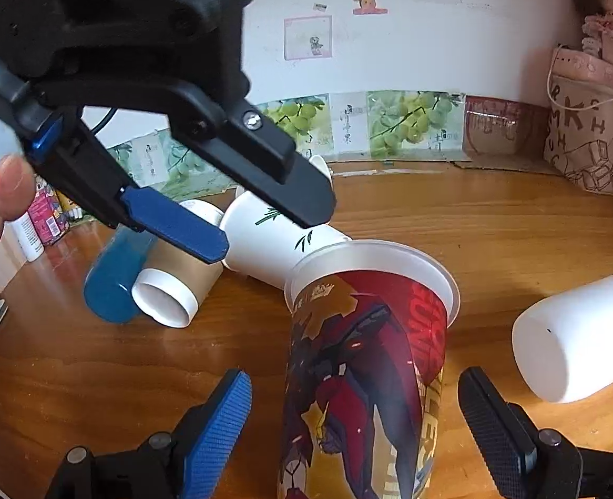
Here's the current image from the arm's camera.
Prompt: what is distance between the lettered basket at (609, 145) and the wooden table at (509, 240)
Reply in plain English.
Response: Going straight from the lettered basket at (609, 145) to the wooden table at (509, 240) covers 27.2 centimeters.

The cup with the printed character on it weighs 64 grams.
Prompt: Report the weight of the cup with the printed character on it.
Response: 64 grams

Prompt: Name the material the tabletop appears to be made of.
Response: Wood

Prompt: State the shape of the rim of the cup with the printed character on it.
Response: Round

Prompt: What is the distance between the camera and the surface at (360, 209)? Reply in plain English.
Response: The surface at (360, 209) appears at a camera distance of 34.9 centimeters.

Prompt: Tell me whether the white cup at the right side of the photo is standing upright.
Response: No, it's on its side.

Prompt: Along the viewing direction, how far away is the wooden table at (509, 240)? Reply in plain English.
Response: The distance from the camera to the wooden table at (509, 240) is 26.7 centimeters.

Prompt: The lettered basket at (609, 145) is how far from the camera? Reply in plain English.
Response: The lettered basket at (609, 145) is at a depth of 29.2 centimeters.

